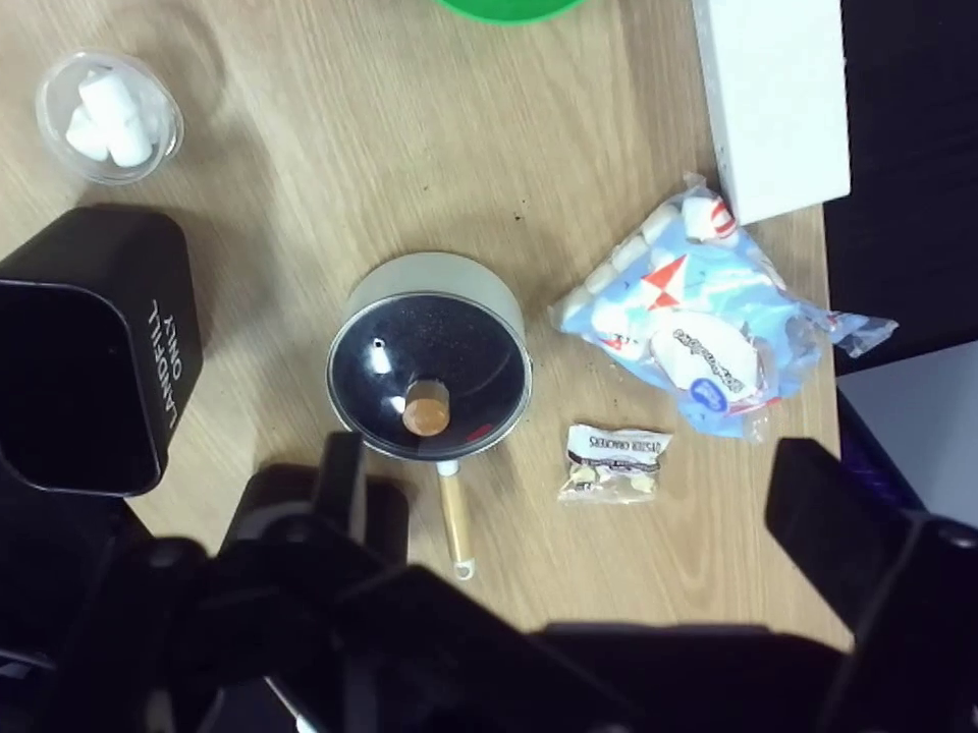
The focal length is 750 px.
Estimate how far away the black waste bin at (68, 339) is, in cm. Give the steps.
Actual span ≈ 21.0 cm
Edges: (52, 223), (89, 493)
Apparent span = sqrt((89 - 52)^2 + (493 - 223)^2) = 273 px
Depth = focal length * actual span / apparent span = 750 * 21.0 / 273 = 57.7 cm
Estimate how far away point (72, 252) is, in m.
0.52
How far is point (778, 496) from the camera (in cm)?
15.8
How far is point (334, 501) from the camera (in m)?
0.13
